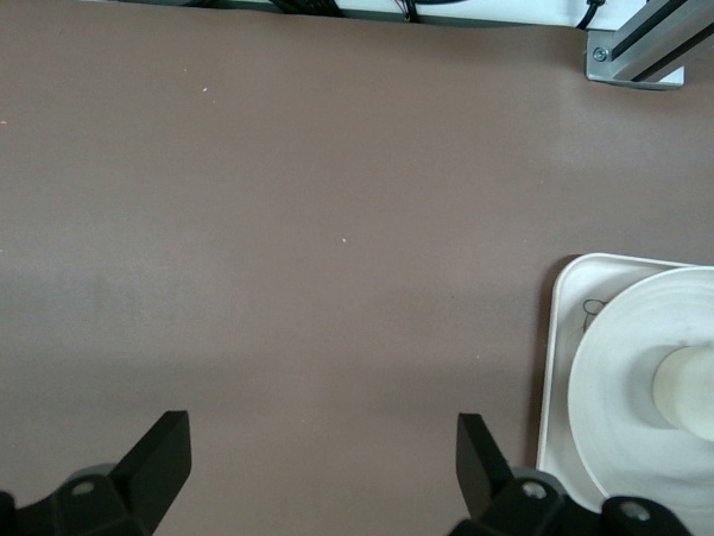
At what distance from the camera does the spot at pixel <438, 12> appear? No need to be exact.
15 inches
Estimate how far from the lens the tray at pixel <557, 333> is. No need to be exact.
14 inches
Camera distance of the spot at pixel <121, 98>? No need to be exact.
14 inches
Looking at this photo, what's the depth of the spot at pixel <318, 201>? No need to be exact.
14 inches
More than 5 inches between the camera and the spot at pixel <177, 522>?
yes
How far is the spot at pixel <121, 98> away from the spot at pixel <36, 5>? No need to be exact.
4 inches
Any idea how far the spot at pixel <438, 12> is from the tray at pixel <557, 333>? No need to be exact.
11 inches
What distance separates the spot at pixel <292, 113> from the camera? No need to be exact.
14 inches
